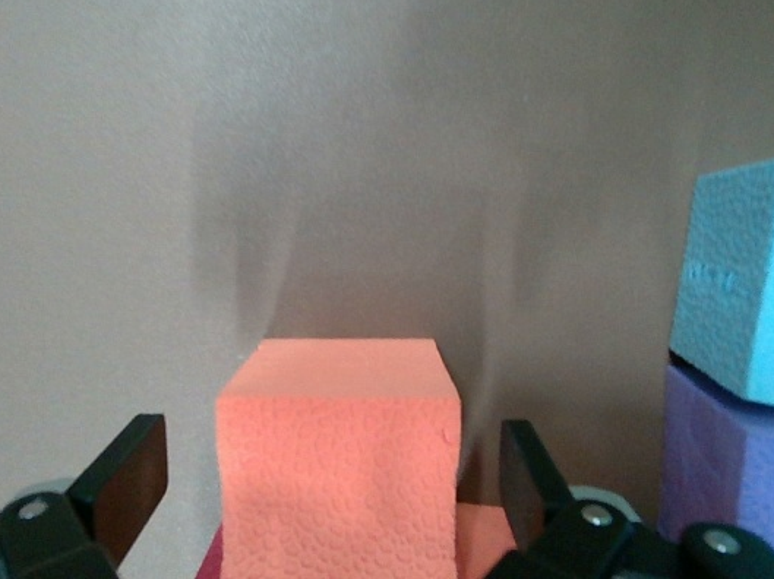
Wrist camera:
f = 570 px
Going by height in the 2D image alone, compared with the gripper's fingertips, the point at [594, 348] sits higher.
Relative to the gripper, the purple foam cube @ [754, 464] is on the right.
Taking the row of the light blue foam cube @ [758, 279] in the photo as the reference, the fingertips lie below it.
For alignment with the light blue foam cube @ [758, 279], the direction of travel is right.
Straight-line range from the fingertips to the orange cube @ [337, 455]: 1.4 inches.
